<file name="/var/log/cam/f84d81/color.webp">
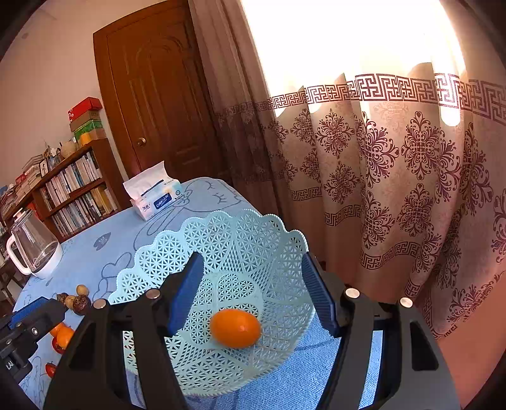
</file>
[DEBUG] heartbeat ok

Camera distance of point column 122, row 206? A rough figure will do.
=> about 1141 mm
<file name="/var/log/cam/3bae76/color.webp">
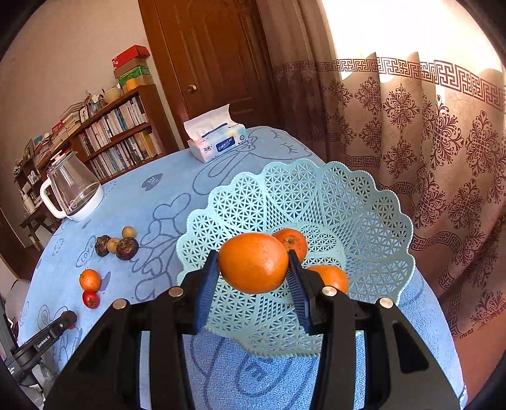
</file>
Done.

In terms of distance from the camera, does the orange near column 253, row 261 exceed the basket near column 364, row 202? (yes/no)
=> no
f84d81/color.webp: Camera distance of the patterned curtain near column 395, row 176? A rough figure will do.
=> about 297 mm
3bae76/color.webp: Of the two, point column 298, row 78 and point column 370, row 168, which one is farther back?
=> point column 298, row 78
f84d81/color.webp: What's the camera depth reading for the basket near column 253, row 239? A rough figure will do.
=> about 234 mm
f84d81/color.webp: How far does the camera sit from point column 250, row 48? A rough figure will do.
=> about 742 mm
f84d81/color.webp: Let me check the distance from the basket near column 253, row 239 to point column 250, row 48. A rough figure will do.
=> about 981 mm
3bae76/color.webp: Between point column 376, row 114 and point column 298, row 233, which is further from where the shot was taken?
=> point column 376, row 114
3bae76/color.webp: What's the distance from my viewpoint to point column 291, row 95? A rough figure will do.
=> about 903 mm
